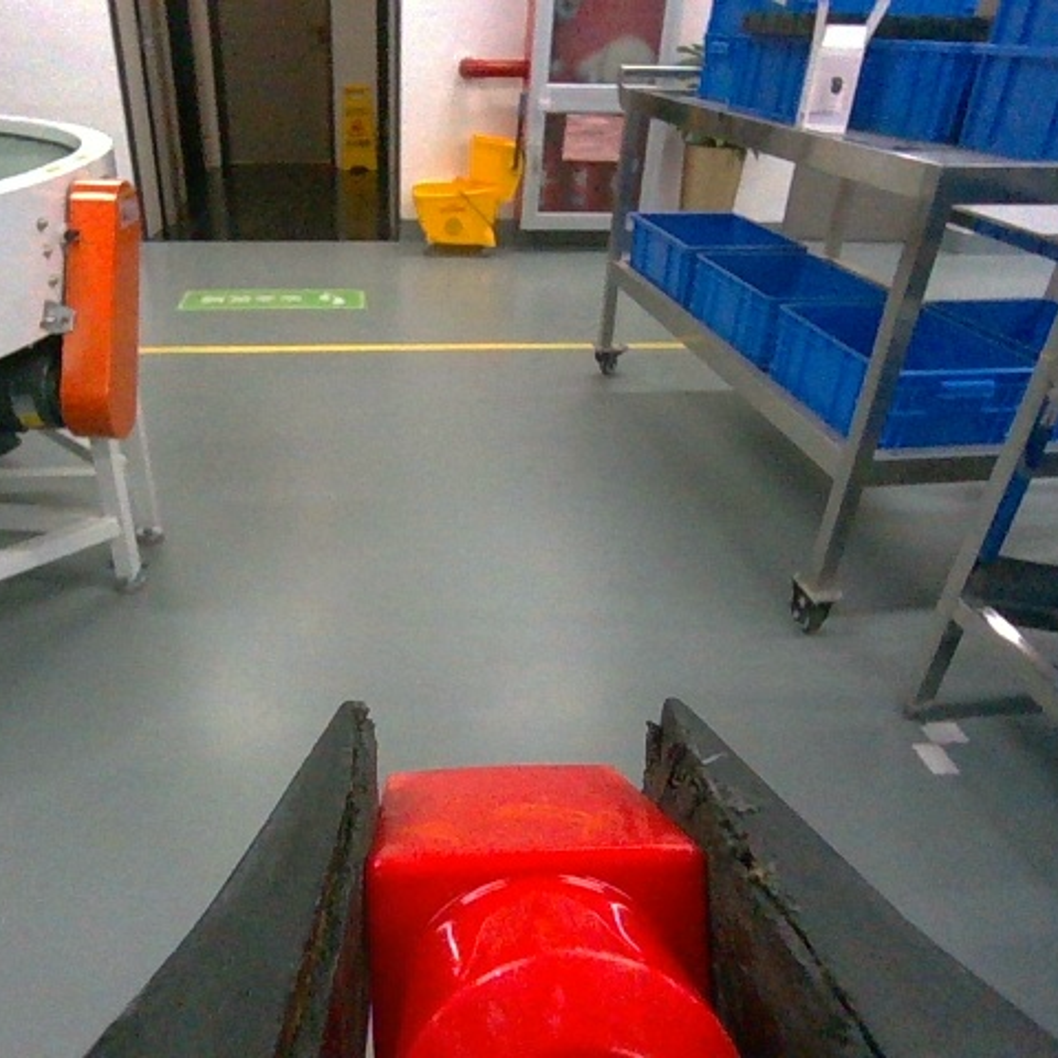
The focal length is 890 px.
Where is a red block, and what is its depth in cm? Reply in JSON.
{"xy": [536, 898], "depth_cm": 7.8}
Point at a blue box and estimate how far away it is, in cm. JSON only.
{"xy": [741, 287], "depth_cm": 206.5}
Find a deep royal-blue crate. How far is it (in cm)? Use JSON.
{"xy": [668, 241], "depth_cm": 244.7}
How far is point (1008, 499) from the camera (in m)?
1.364
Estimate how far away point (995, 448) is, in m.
1.672
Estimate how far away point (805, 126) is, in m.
1.856
